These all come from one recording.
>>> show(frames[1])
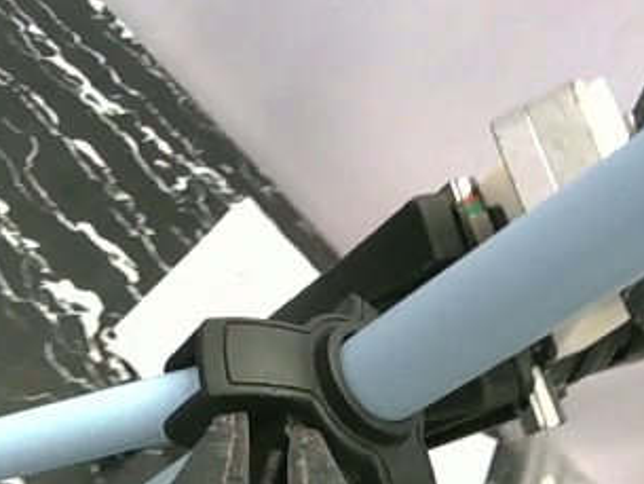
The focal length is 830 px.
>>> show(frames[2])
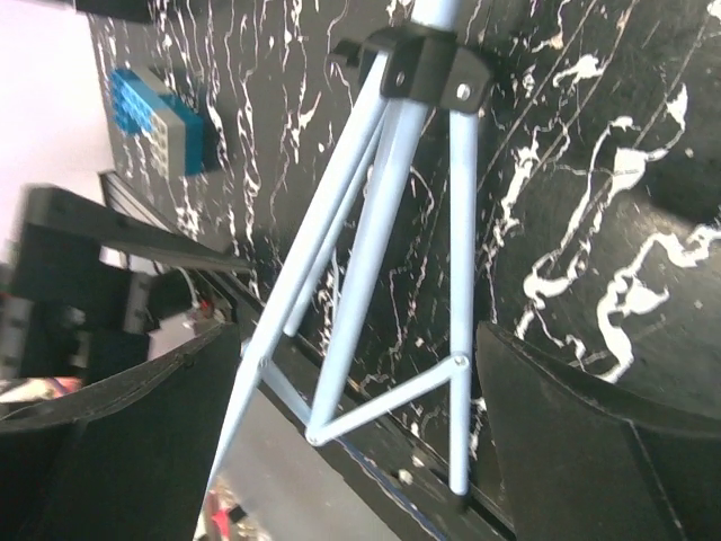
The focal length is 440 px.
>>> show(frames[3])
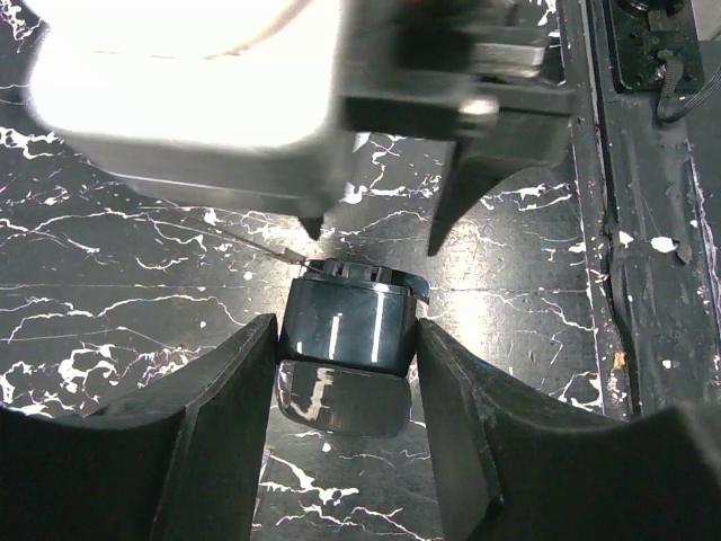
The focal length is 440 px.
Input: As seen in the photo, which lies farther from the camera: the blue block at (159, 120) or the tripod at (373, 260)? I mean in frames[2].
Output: The blue block is farther.
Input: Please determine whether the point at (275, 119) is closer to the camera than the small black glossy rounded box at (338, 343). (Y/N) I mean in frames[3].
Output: Y
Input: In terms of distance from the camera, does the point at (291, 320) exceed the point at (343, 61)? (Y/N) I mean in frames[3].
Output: Y
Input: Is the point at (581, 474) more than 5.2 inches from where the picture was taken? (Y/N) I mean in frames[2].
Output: N
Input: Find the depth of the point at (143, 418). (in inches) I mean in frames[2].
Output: Close to 3.3 inches.
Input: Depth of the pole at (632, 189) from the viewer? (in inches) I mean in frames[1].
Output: Approximately 4.9 inches.
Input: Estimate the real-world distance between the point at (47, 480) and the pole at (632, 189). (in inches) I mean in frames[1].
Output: They're about 14.6 inches apart.
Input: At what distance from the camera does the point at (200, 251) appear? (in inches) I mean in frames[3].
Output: Depth: 13.3 inches.
